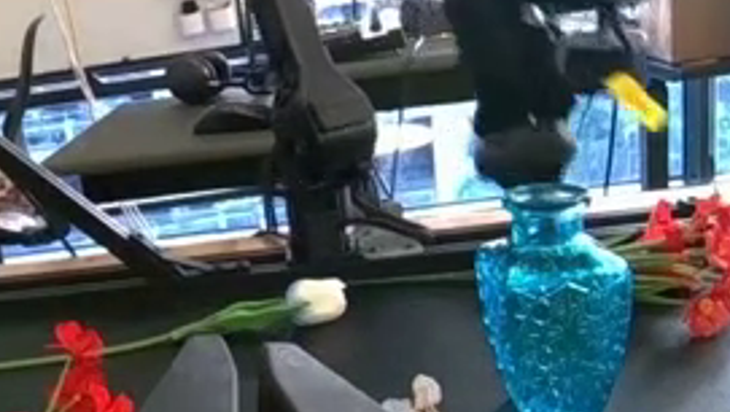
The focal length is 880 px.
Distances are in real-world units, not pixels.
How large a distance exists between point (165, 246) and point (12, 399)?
27.9 cm

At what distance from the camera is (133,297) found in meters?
0.754

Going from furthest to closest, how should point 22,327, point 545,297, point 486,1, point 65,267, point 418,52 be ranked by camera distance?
point 418,52, point 65,267, point 22,327, point 486,1, point 545,297

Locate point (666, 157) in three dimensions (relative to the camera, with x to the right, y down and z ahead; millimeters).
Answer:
(900, -146, 2928)

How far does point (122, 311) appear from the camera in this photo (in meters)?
0.734

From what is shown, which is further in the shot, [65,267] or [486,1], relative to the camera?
[65,267]

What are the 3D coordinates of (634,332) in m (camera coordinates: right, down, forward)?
(0.178, 0.087, 0.641)

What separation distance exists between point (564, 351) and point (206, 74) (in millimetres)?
1157

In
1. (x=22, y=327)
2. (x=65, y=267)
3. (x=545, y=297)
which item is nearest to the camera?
(x=545, y=297)

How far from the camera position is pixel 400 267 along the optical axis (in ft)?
2.521

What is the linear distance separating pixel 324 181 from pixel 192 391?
662mm

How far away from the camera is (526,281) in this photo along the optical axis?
491 millimetres

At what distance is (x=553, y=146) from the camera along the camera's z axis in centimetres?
55.9

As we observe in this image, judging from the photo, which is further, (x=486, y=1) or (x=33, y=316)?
(x=33, y=316)

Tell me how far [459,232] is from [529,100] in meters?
0.245

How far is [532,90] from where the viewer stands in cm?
59.8

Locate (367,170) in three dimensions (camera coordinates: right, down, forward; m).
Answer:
(-0.001, -0.030, 0.770)

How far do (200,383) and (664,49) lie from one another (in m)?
2.606

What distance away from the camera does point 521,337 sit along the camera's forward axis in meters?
0.500

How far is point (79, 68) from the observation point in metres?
3.196

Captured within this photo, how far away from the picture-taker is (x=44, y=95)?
3200 millimetres

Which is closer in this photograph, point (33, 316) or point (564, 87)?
point (564, 87)

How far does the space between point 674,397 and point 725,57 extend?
2.088 meters
